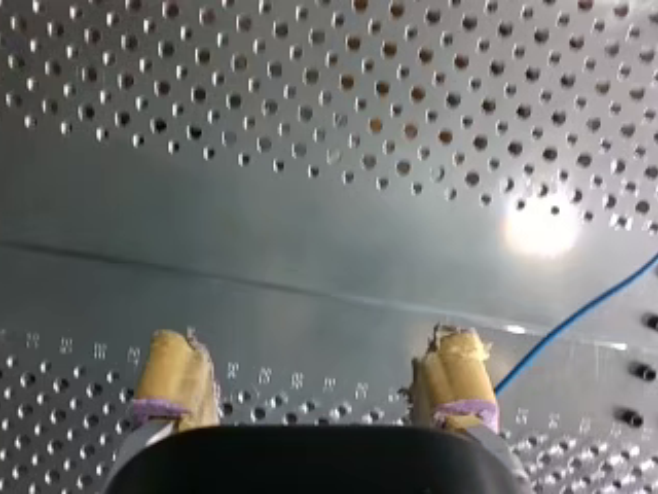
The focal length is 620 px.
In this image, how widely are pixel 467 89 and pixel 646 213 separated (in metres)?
0.129

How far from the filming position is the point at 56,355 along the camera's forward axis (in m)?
0.370

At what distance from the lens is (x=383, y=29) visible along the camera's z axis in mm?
348

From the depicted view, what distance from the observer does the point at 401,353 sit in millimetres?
380

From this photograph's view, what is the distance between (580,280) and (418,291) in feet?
0.319

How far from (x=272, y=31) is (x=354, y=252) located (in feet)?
0.434

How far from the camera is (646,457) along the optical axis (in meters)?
0.398

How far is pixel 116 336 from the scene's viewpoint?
37.1 cm

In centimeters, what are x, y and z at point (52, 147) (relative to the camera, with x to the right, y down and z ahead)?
(-15.7, -5.7, 35.0)

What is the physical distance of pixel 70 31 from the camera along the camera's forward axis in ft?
1.114

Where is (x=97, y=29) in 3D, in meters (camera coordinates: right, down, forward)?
(-0.127, -0.119, 0.340)

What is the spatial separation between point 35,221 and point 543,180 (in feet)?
0.973

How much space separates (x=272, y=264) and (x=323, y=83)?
4.26 inches

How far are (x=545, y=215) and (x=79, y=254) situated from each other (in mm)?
276

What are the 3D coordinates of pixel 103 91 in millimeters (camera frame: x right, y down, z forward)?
(-126, -87, 347)

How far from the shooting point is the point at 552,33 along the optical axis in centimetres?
35.1

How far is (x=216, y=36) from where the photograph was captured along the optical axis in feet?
1.129

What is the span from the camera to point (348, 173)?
1.192 feet
